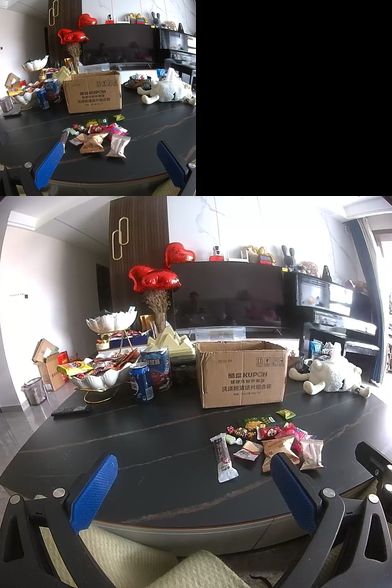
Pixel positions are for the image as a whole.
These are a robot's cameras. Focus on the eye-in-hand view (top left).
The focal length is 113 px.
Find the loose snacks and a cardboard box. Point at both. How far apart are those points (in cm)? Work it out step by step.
Loose snacks: at (101, 136), depth ≈ 29.9 cm
Cardboard box: at (93, 92), depth ≈ 44.2 cm
Gap across the image ≈ 14.3 cm
Depth gap = 44.2 − 29.9 = 14.3 cm
Straight-line distance = √(gap across the image² + depth gap²) = √(14.3² + 14.3²) = 20.2 cm
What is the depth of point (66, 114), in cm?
48.3
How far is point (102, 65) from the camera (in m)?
0.68
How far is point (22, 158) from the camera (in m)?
0.25
